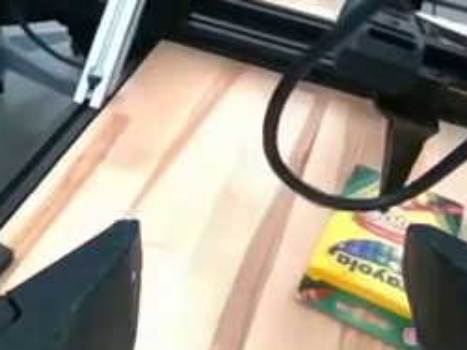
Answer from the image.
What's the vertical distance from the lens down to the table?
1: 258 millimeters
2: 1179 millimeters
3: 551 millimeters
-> 1: 258 millimeters
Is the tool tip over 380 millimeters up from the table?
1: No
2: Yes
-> 1: No
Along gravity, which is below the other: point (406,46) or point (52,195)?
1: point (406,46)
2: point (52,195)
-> 2: point (52,195)
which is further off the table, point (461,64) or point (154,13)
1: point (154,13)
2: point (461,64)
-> 2: point (461,64)
